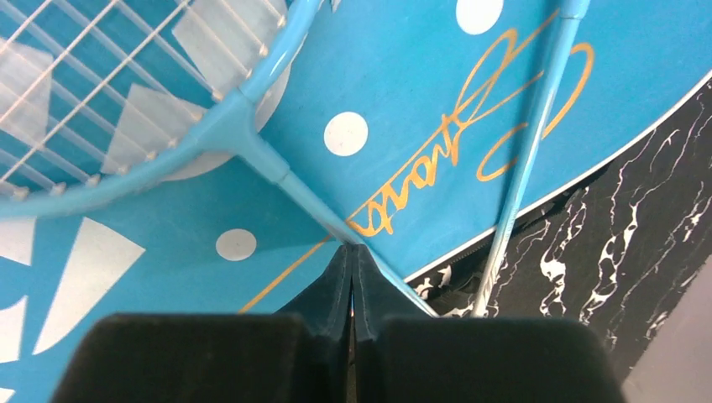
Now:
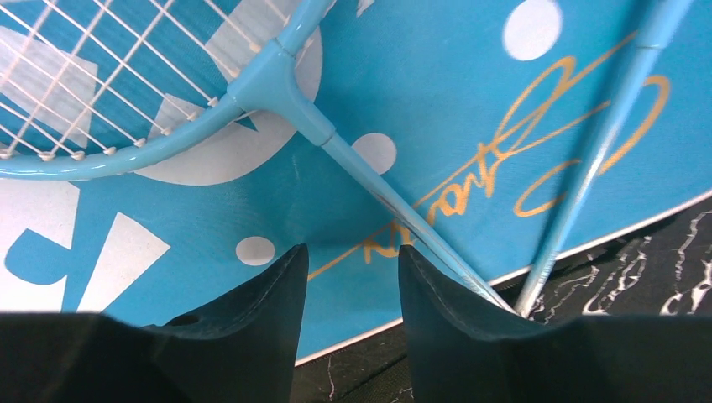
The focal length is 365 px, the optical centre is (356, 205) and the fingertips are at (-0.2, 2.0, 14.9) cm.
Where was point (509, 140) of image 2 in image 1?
[467, 110]
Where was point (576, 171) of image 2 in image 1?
[524, 135]
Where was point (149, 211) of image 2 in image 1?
[118, 212]
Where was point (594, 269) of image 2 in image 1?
[546, 223]
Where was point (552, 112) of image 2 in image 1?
[501, 80]
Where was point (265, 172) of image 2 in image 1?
[240, 163]
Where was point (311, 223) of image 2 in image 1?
[291, 211]
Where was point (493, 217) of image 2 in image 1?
[459, 185]
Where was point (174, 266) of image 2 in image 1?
[149, 271]
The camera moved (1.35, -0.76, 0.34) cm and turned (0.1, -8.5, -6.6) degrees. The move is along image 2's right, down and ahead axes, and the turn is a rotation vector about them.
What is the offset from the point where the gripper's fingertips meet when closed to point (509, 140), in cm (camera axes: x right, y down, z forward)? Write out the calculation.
In image 1: (467, 110)
Lens distortion: small
With the camera's turn undone = (467, 110) rotated by (-0.1, 8.5, 6.6) degrees = (540, 122)
Parallax in x = 540 − 509 = 31 px
Pixels from centre = 540 − 356 = 184 px
Depth = (focal length × move right − pixels from centre × move ahead) ÷ parallax = (365 × 1.35 − 184 × 0.34) ÷ 31 = (492.75 − 62.56) ÷ 31 = 430.19 ÷ 31 = 13.9 cm
Right of the camera = (x − centre x) × depth ÷ focal length = (509 − 356) × 13.9 ÷ 365 = 5.8 cm
Down from the camera = (y − centre y) × depth ÷ focal length = (140 − 205) × 13.9 ÷ 365 = -2.5 cm
From the fingertips = (right, down, depth) − fingertips = (5.8, -2.5, 13.9) − (-0.2, 2.0, 14.9) = (6.0, -4.5, -1.0) cm
Between the fingers? no
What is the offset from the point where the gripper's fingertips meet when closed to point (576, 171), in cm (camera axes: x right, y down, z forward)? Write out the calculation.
In image 1: (524, 135)
Lens distortion: small
With the camera's turn undone = (524, 135) rotated by (-0.1, 8.5, 6.6) degrees = (603, 154)
Parallax in x = 603 − 576 = 27 px
Pixels from centre = 603 − 356 = 247 px
Depth = (focal length × move right − pixels from centre × move ahead) ÷ parallax = (365 × 1.35 − 247 × 0.34) ÷ 27 = (492.75 − 83.98) ÷ 27 = 408.77 ÷ 27 = 15.1 cm
Right of the camera = (x − centre x) × depth ÷ focal length = (576 − 356) × 15.1 ÷ 365 = 9.1 cm
Down from the camera = (y − centre y) × depth ÷ focal length = (171 − 205) × 15.1 ÷ 365 = -1.4 cm
From the fingertips = (right, down, depth) − fingertips = (9.1, -1.4, 15.1) − (-0.2, 2.0, 14.9) = (9.3, -3.4, 0.2) cm
Between the fingers? no
